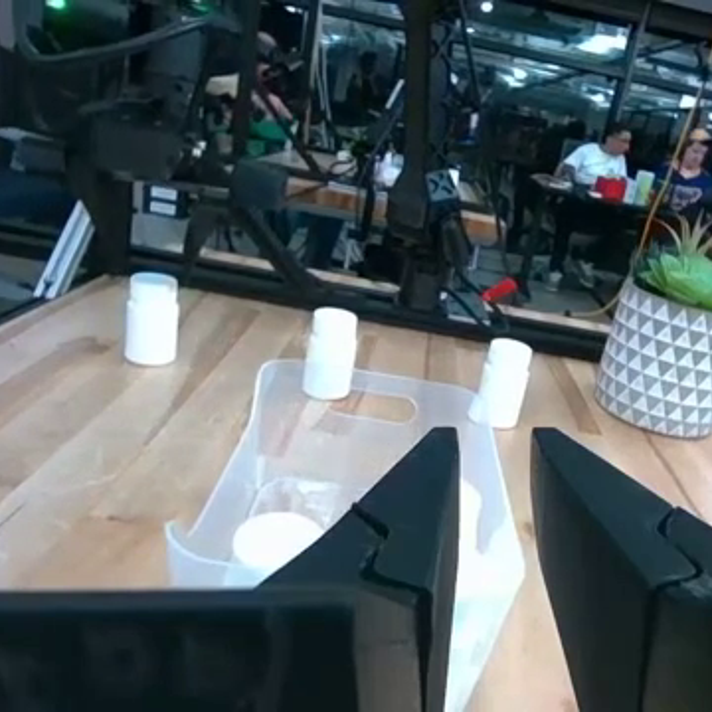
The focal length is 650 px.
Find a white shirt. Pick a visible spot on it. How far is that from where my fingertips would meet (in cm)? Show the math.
Where the fingertips would meet: pixel (509, 464), depth ≈ 10.9 cm
White shirt: pixel (594, 165), depth ≈ 351.4 cm
Forward = object depth − fingertip depth = 351.4 − 10.9 = 340.5 cm
Right of the fingertips ≈ 79.4 cm
Down from the fingertips ≈ -105.5 cm
Distance = √(forward² + right² + down²) = √(340.5² + 79.4² + (-105.5)²) = 365.2 cm
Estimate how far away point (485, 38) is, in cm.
378.5
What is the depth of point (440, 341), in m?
0.740
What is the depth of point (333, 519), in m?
0.375
